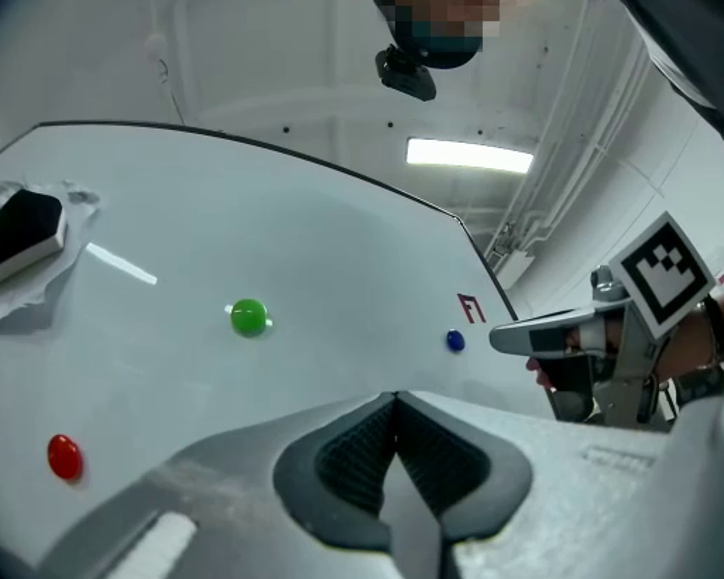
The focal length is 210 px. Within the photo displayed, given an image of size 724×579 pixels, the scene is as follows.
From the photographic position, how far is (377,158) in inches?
86.60

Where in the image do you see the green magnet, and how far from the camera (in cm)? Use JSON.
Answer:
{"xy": [247, 319], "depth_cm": 16.8}

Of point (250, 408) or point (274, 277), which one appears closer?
point (250, 408)

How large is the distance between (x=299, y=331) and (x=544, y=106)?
3.275 meters

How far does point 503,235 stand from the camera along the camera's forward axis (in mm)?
2563

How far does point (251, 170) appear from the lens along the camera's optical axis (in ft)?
0.995

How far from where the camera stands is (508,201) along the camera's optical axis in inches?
100.04

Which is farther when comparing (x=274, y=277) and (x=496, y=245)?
(x=496, y=245)

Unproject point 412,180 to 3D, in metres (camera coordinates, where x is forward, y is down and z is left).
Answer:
(2.397, -1.360, -0.608)

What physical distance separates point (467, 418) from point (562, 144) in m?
3.369

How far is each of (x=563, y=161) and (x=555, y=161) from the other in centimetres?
11.0

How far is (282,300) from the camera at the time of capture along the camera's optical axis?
0.203m

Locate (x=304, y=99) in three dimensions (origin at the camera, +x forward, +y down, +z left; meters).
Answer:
(1.657, -1.851, 0.622)

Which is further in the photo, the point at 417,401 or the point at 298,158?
the point at 298,158

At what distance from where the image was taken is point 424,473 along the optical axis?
0.252 ft

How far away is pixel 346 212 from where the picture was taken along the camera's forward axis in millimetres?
337

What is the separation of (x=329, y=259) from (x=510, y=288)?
412.3 cm

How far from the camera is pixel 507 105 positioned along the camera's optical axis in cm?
155.5
